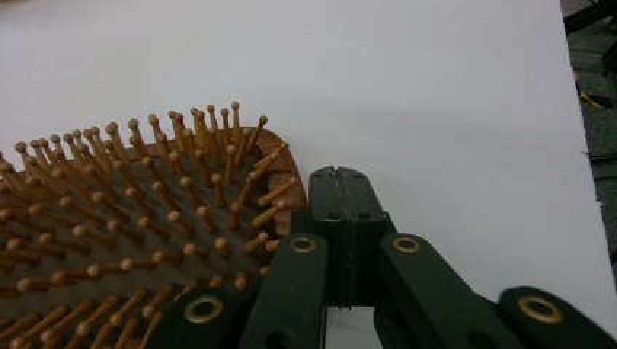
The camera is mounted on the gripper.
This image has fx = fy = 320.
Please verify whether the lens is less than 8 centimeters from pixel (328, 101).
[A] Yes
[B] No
B

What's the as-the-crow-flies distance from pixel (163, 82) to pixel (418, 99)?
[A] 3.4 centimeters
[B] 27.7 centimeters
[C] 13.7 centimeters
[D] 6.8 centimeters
C

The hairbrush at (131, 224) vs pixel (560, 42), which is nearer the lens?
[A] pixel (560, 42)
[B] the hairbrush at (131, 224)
B

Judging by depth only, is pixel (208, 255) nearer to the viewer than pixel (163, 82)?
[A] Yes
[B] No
A

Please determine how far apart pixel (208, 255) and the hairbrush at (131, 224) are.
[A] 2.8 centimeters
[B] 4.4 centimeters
A

